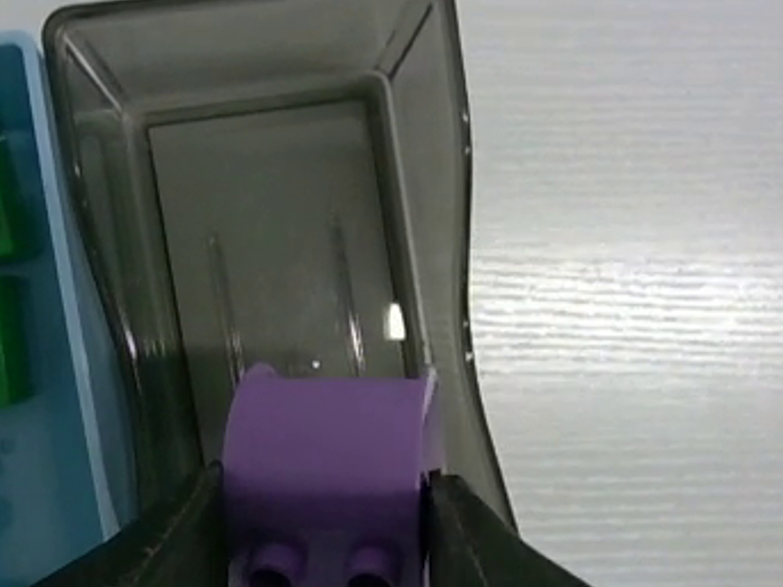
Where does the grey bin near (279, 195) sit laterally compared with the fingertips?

left 1.6 cm

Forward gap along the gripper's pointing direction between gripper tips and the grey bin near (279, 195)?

about 10.9 cm

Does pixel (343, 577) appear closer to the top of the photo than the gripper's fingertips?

no

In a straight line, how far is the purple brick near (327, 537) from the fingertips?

about 1.5 cm

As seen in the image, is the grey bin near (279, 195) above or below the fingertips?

above

